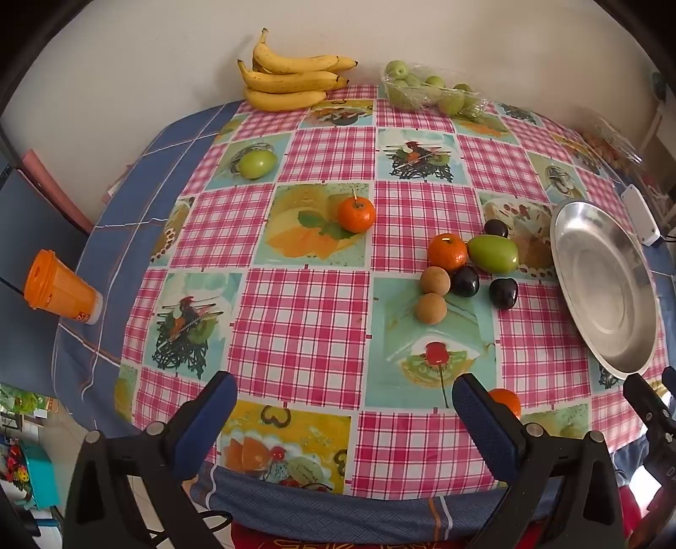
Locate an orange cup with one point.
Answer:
(58, 289)

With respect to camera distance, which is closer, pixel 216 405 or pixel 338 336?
pixel 216 405

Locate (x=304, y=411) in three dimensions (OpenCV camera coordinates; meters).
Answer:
(-0.030, 0.091, 0.192)

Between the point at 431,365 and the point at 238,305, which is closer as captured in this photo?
the point at 431,365

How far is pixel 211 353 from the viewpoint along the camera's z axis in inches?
8.57

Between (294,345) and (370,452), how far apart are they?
108 mm

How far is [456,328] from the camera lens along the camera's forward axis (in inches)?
8.09

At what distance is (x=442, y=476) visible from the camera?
157 mm

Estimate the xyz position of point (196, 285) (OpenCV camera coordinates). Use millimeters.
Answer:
(-159, -13, 250)

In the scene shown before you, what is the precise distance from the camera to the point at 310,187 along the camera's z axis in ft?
0.934

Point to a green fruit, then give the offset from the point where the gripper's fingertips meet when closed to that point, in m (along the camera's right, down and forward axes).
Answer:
(257, 164), offset (-0.105, -0.201, 0.150)

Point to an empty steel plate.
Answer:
[604, 287]

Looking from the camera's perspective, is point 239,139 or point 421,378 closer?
point 421,378

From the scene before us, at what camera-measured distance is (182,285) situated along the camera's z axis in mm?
253

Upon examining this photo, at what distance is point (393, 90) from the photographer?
0.303 m

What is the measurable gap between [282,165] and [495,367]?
33.8 centimetres

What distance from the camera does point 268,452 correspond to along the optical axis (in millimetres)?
180

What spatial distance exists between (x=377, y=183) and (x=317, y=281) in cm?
13.9

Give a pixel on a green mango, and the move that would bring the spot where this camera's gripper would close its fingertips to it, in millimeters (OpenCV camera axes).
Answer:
[492,253], offset (132, -74, 69)

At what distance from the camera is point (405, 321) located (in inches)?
8.39

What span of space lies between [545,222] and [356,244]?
9.41 inches
